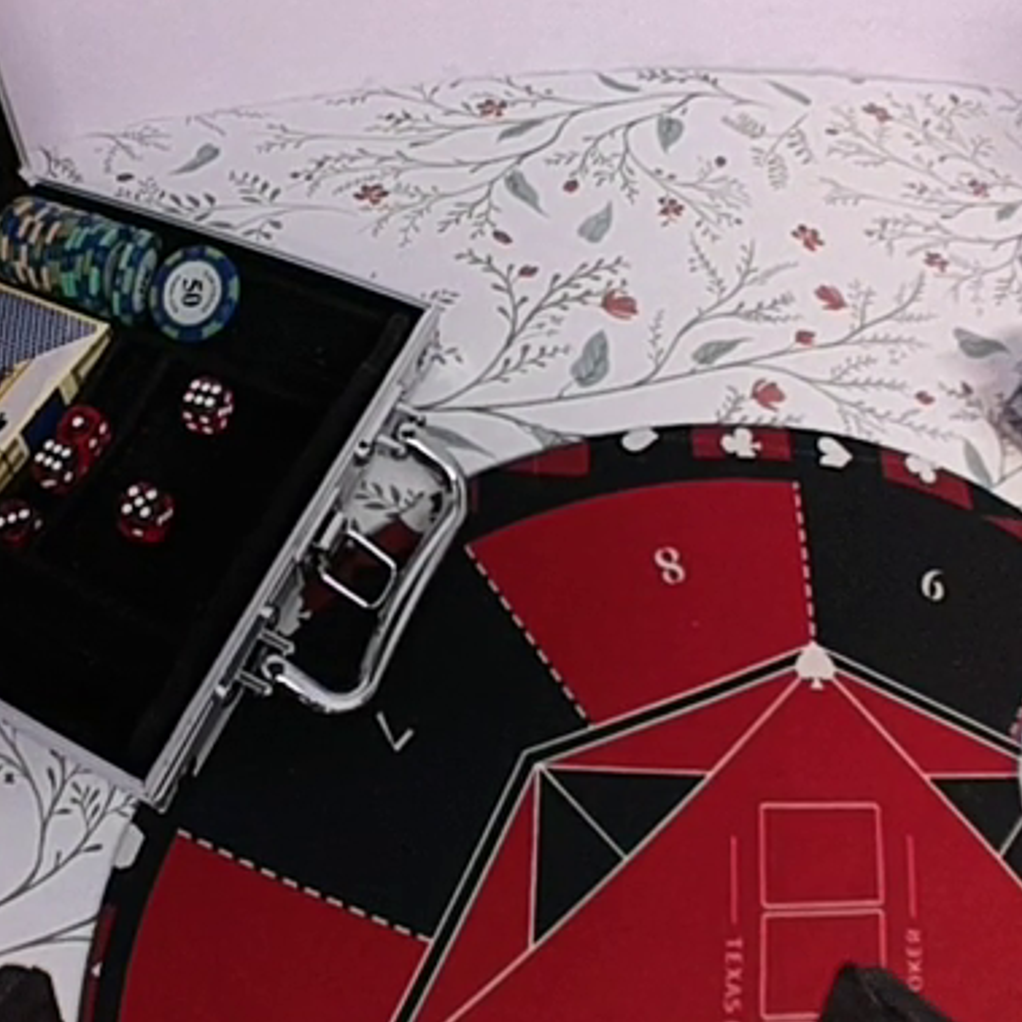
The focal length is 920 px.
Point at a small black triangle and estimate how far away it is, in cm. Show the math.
Location: (626, 804)
Edges: (621, 847), (624, 772)
Apparent size = sqrt((624 - 621)^2 + (847 - 772)^2) = 75 px
Actual size ≈ 2.5 cm
Distance = focal length * actual size / apparent size = 920 * 2.5 / 75 = 30.7 cm
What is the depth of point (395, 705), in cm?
30.0
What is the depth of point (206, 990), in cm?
25.8
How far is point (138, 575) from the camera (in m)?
0.307
